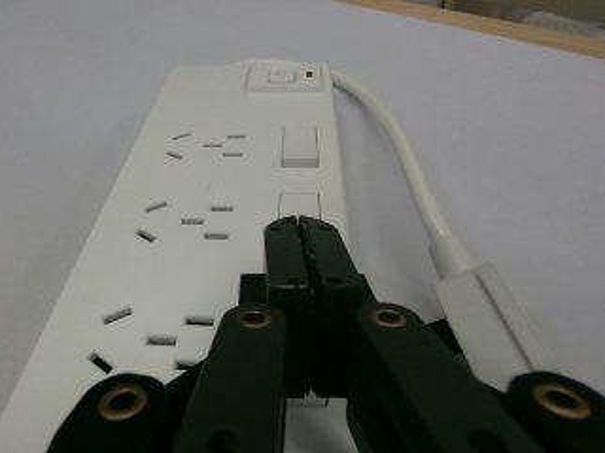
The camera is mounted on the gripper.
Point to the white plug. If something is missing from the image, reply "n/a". <488, 304>
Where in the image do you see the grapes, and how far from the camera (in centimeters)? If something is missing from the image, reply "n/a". n/a
